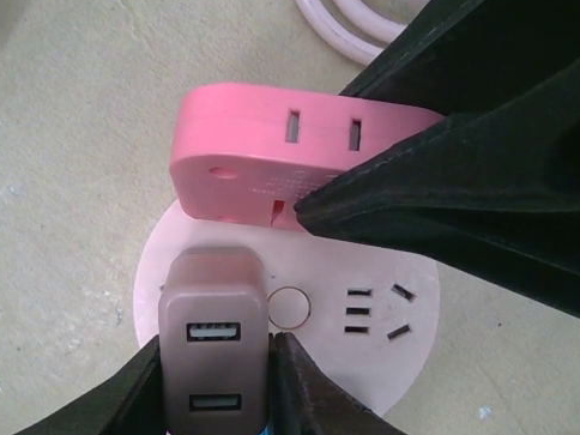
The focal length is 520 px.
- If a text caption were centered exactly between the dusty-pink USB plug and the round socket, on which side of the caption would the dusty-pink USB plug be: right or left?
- left
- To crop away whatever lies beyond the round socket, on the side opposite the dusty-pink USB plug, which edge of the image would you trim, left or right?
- right
